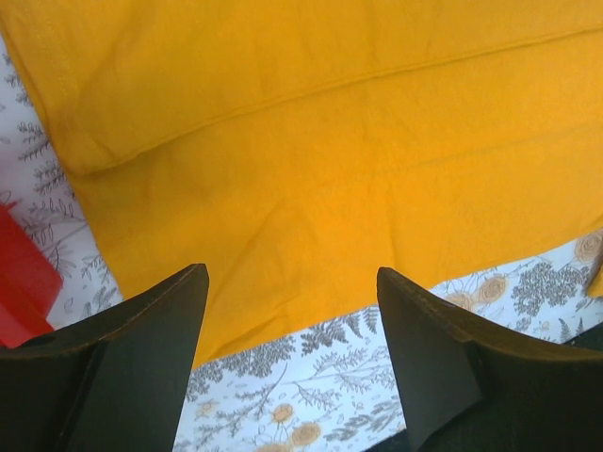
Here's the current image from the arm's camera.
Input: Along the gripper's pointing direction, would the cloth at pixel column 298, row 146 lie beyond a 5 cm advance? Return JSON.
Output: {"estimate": true}
